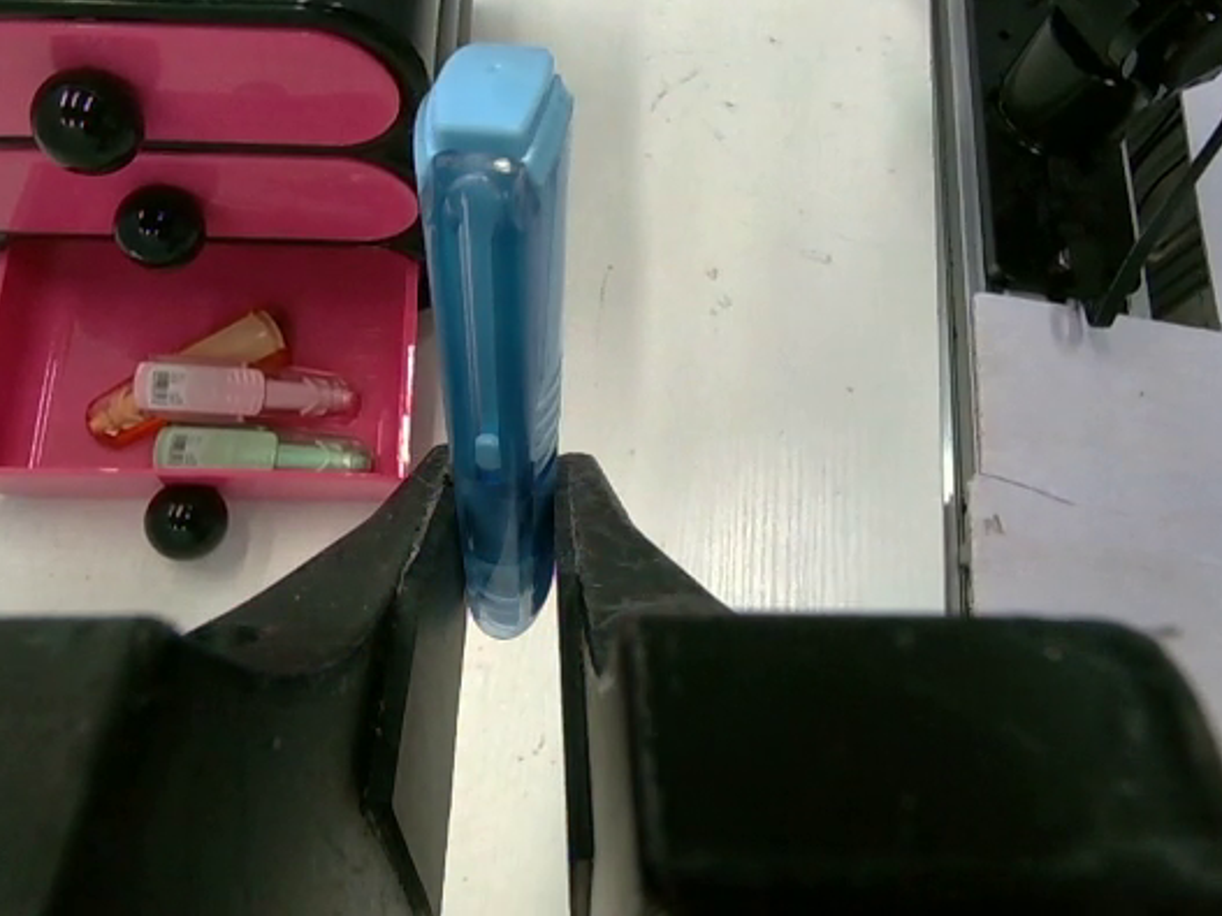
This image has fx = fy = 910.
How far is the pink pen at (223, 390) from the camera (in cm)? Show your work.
Real size ≈ 8.6 cm
Opposite edges: (133, 388), (355, 395)
Size in pixels = √((355 - 133)² + (395 - 388)²) = 222 px
Depth = focal length × real size / size in pixels = 910 × 8.6 / 222 = 35.3 cm
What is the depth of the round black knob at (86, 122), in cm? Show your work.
Real size ≈ 2.9 cm
Opposite edges: (86, 70), (86, 172)
Size in pixels = 172 - 70 = 102 px
Depth = focal length × real size / size in pixels = 910 × 2.9 / 102 = 25.9 cm
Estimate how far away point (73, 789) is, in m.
0.032
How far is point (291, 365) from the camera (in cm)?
38.8
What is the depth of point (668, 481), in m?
0.385
